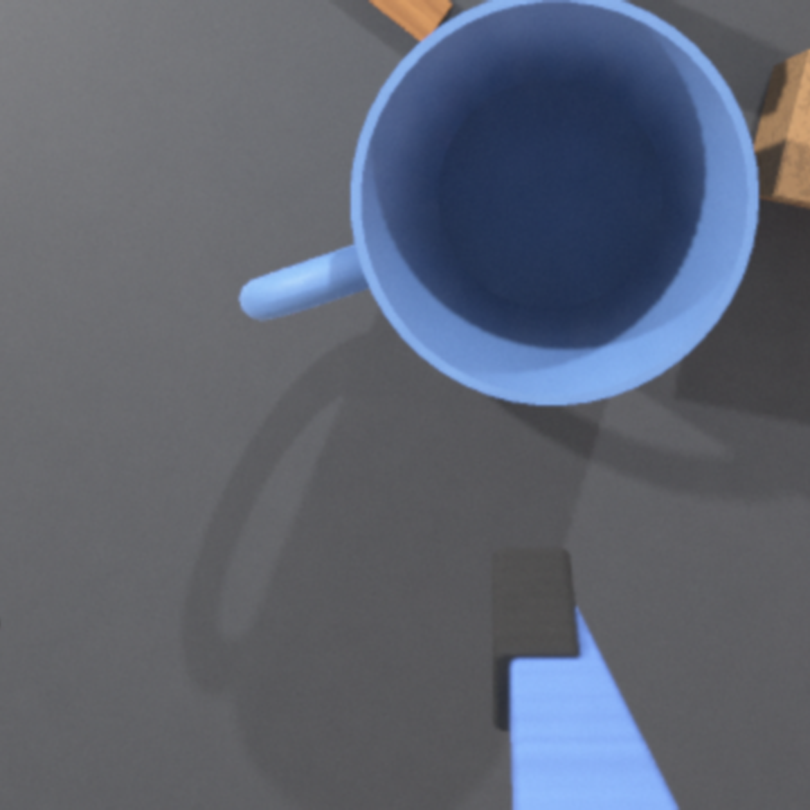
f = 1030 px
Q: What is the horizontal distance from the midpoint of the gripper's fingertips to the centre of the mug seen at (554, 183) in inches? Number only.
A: 2.3
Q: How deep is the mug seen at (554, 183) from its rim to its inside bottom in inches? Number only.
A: 3.8
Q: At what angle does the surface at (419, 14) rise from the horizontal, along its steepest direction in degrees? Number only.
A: 0
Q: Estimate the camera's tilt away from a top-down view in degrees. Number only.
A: 15
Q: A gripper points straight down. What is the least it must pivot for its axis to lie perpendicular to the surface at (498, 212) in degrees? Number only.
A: 0
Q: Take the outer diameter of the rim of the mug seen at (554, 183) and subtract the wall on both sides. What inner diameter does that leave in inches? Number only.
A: 3.0
